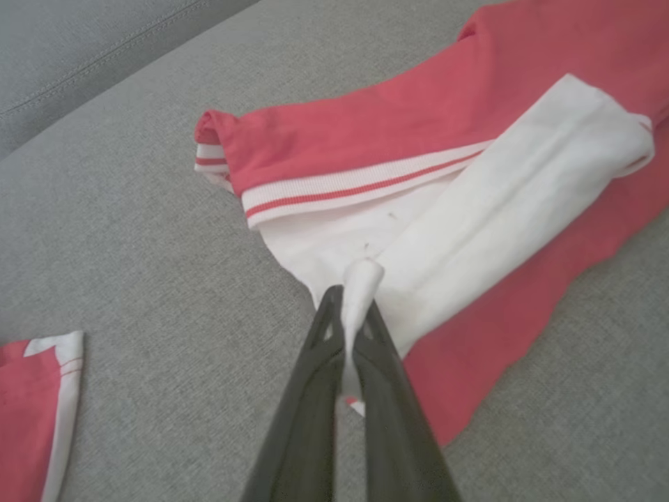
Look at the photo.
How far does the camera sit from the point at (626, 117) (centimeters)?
10.6 centimeters.
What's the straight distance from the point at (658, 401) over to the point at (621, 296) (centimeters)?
4.3 centimeters.
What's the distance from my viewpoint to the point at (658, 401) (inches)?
4.7 inches.
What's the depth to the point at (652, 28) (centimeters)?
16.5 centimeters.
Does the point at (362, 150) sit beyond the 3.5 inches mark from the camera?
Yep.
